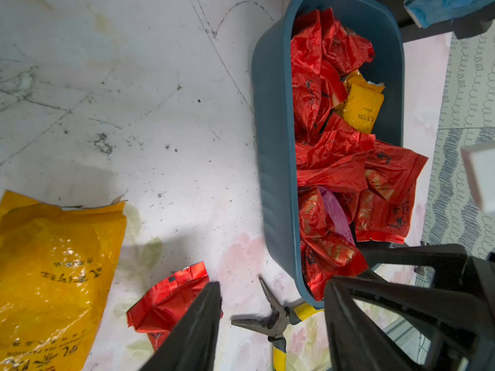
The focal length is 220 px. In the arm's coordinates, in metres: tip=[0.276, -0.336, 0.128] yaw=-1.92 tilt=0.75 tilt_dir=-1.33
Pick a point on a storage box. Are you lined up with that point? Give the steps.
Storage box: at (272, 148)
Spot straight below the gripper: (190, 225)
Offset right in the image ≈ 0.053 m
Offset up in the image ≈ 0.060 m
Image right, in the arm's axes = (cos(yaw), sin(yaw)) = (cos(-1.92), sin(-1.92)) = (-0.342, -0.940)
Image up, in the arm's axes = (-sin(yaw), cos(yaw)) = (0.940, -0.342)
Move = offset right × image right + offset up × image up = 0.053 × (-0.342, -0.940) + 0.060 × (0.940, -0.342) = (0.038, -0.070) m
Target = tip + move = (0.276, -0.336) + (0.038, -0.070) = (0.314, -0.406) m
Length of the move = √(0.038² + (-0.070)²) = 0.080 m
Lined up (within 0.02 m)? 0.080 ≥ 0.02, so no
